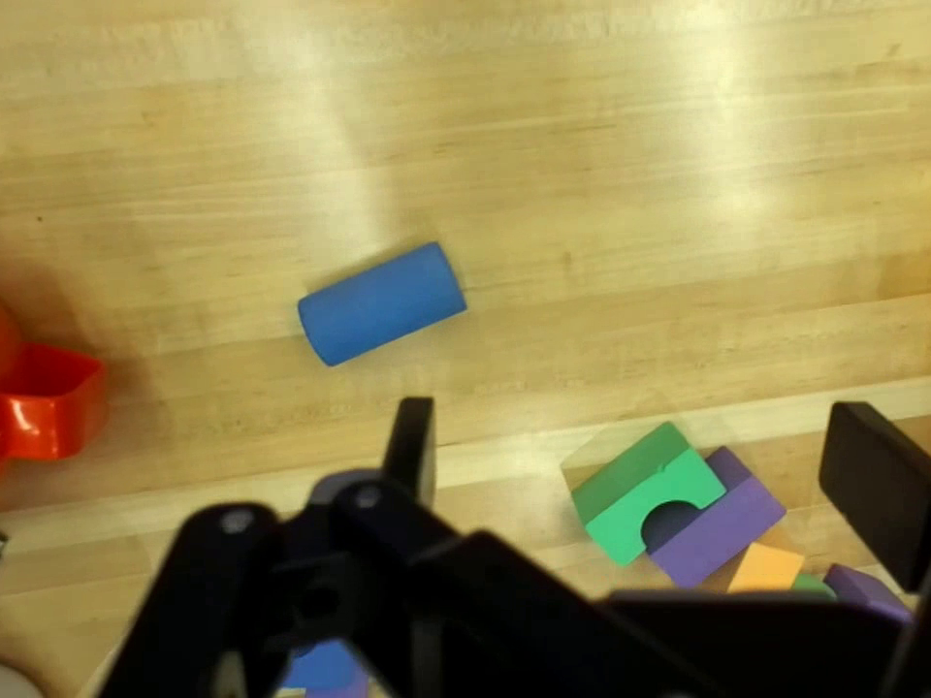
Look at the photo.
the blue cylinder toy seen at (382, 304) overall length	7.8 cm
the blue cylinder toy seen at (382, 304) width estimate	3.7 cm
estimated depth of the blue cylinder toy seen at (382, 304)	33.9 cm
